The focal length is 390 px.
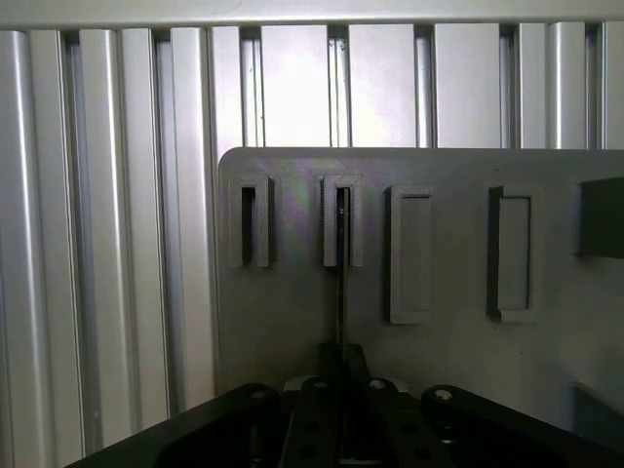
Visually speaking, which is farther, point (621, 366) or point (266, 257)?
point (621, 366)

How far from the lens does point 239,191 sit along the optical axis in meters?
0.144

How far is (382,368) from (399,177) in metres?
0.085

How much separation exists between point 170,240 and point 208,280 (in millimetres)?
26

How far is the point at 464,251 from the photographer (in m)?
0.170

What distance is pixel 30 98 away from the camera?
0.170 m

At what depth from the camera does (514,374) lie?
173 mm

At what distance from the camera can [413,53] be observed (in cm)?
17.5

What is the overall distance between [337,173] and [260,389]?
0.321 ft

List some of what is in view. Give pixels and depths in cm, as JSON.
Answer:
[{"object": "plain grey holder", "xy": [292, 322], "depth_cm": 17.0}, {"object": "ribbed silver table", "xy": [118, 244], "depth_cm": 17.3}, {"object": "ram", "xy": [340, 292], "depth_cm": 16.7}]

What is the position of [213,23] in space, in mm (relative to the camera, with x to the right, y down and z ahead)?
(-44, -97, 171)

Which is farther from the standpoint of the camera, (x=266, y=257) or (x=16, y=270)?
(x=16, y=270)

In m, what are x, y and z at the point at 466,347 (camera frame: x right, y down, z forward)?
(0.070, 0.049, 0.172)

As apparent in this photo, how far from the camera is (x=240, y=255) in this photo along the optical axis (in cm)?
14.5

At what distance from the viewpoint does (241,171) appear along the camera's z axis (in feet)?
0.545

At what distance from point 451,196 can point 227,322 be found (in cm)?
11.4

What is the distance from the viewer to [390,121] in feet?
0.573
